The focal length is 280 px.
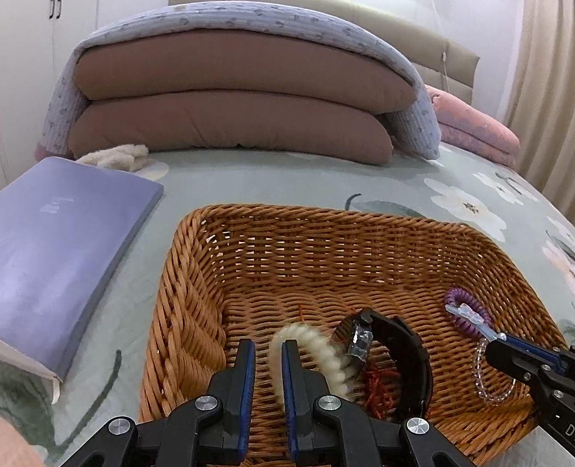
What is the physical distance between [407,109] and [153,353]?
2.021 feet

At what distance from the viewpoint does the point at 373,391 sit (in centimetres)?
14.0

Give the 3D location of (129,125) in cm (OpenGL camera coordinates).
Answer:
(-25.2, 18.5, -39.0)

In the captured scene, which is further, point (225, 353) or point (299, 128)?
point (299, 128)

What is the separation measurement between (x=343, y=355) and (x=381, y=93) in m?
0.503

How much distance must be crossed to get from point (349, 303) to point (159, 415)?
157 mm

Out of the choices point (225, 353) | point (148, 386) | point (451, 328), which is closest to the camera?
point (148, 386)

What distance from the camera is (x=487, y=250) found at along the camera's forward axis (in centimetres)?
22.7

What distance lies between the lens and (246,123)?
439mm

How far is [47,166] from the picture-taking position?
9.73 inches

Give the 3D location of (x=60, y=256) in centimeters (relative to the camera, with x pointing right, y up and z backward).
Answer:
(-18.1, -1.1, -17.5)

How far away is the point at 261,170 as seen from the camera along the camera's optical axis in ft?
1.355

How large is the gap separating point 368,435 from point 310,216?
16.0 centimetres

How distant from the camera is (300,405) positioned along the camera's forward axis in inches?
2.81

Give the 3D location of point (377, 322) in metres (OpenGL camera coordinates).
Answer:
(0.050, -0.047, -0.145)

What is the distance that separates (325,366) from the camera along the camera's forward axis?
11.8 cm

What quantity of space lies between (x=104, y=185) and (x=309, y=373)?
0.962 feet

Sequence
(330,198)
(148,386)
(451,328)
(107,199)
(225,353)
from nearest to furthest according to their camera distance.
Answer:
(148,386) → (225,353) → (451,328) → (107,199) → (330,198)

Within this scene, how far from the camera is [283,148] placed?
486 mm

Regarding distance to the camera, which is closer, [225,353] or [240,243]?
[225,353]

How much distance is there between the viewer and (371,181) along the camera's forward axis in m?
0.449

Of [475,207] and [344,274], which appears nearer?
[344,274]

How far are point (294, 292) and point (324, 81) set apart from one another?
1.278 feet
